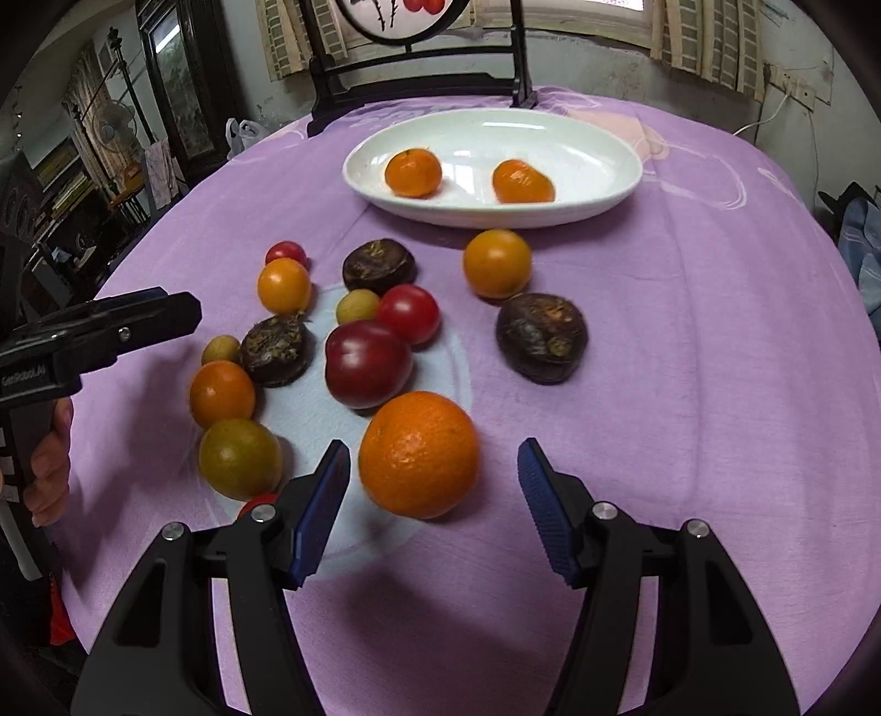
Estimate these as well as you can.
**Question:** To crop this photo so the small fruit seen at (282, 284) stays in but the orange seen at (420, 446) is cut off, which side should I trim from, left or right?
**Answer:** right

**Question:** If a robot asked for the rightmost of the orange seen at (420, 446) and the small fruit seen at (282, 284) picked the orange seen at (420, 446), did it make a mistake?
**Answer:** no

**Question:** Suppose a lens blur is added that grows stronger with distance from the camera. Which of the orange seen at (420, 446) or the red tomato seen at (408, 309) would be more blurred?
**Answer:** the red tomato

